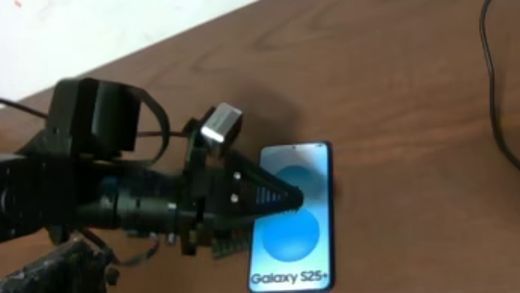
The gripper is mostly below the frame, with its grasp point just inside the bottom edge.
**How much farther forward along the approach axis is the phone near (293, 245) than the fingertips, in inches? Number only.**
11.5

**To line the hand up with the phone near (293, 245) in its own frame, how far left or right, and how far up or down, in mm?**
left: 39 / down: 239

